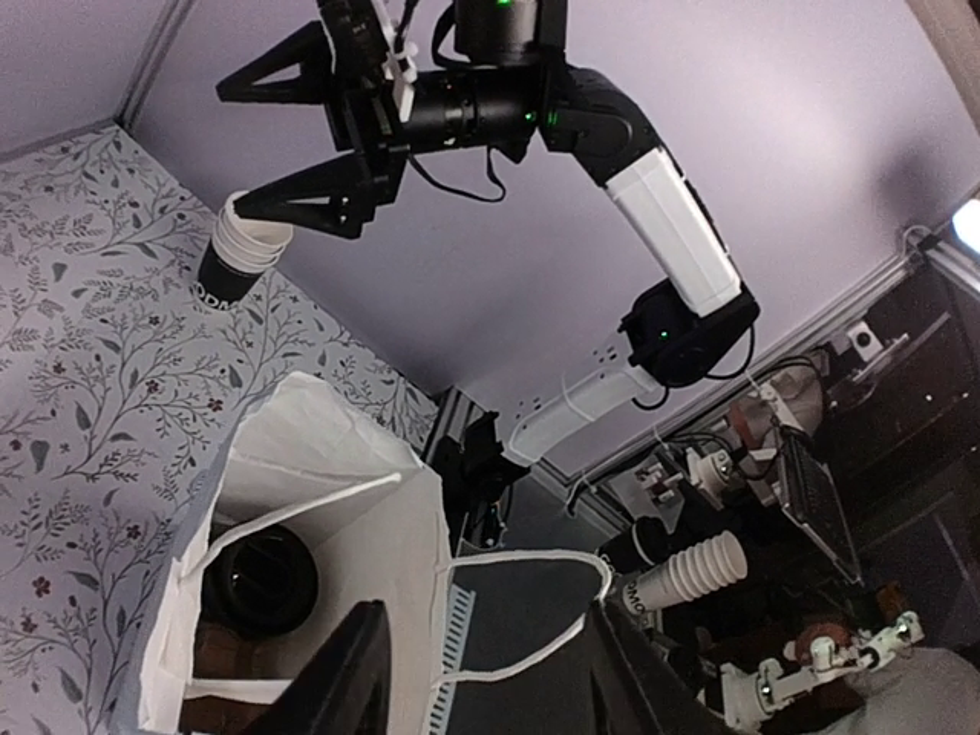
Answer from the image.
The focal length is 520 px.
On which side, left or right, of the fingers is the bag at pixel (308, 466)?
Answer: Pretty sure it's left.
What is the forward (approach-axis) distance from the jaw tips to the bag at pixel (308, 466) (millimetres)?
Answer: I'd say 201 mm.
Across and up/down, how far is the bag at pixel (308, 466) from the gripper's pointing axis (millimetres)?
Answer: It's 117 mm left and 116 mm down.
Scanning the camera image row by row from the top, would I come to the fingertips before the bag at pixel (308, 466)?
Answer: No.
